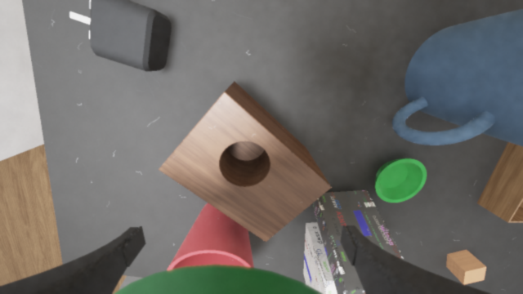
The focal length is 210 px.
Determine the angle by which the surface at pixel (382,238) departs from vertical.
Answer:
19 degrees
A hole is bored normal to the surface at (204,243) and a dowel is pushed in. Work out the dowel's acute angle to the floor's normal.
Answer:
82 degrees
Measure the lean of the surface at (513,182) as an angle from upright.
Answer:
0 degrees
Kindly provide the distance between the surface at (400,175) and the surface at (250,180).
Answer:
19.7 cm
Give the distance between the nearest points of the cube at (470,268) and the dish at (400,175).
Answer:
15.4 cm
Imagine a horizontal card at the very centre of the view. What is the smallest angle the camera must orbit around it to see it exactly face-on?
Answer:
22 degrees
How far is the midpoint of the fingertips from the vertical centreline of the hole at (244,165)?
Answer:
1.1 cm
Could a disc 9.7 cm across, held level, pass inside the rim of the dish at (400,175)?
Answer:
No
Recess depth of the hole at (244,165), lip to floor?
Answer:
4.5 cm
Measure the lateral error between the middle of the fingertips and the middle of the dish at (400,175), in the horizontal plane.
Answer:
17.9 cm
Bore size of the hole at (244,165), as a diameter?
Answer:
3.6 cm
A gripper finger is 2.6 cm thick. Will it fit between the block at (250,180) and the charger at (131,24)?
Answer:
Yes
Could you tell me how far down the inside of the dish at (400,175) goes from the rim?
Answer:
1.4 cm
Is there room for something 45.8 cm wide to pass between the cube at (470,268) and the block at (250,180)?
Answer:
No
